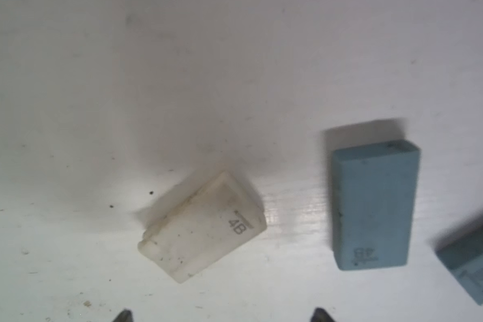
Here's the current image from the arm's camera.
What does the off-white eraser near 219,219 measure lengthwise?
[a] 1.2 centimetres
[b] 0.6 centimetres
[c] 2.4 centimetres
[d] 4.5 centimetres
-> d
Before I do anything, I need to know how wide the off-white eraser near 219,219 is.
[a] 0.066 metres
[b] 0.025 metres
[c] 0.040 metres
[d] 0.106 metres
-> b
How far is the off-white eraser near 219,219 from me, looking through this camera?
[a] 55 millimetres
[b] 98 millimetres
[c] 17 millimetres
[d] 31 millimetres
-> b
